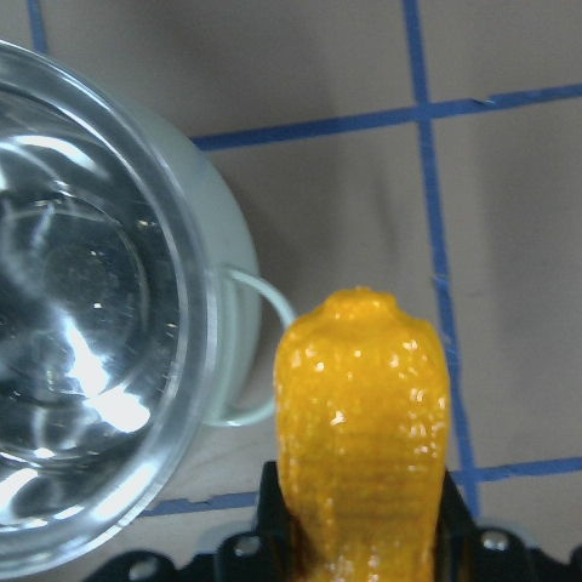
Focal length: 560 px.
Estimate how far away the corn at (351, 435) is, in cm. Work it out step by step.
Physical size ≈ 4.1 cm
Edge pixels: (278, 435), (446, 435)
Size in the image = 446 - 278 = 168 px
Depth = focal length * physical size / size in the image = 560 * 4.1 / 168 = 13.7 cm
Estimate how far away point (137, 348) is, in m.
0.34
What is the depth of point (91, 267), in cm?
33.3
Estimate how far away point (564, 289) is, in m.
0.36
